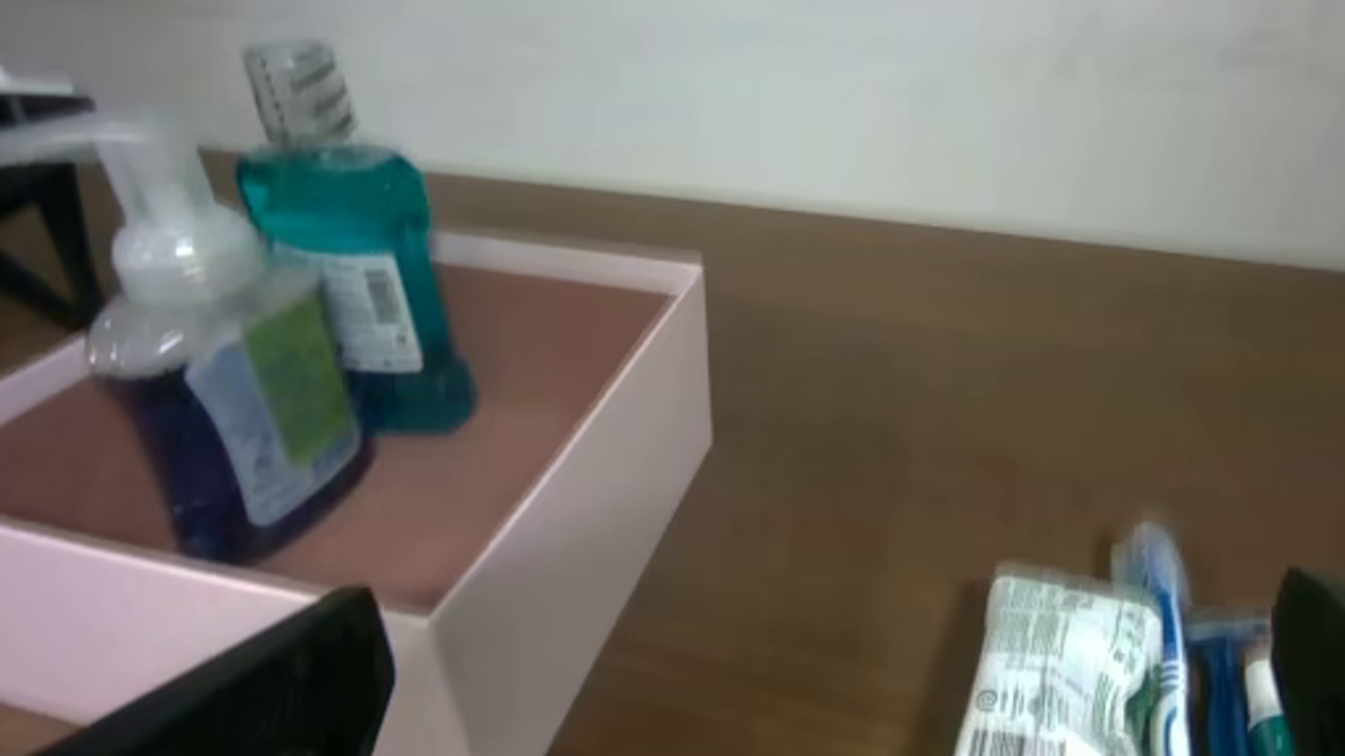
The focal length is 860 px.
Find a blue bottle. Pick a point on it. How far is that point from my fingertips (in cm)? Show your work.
Where the fingertips would meet: at (796, 632), depth ≈ 9.5 cm
Blue bottle: at (335, 190), depth ≈ 32.5 cm
Ahead = object depth − fingertip depth = 32.5 − 9.5 = 23.0 cm
Right of the fingertips ≈ -17.7 cm
Down from the fingertips ≈ -8.4 cm
Total distance = √(ahead² + right² + down²) = √(23.0² + (-17.7)² + (-8.4)²) = 30.2 cm
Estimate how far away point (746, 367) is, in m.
0.452
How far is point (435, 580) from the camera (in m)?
0.319
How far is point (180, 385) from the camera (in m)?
0.284
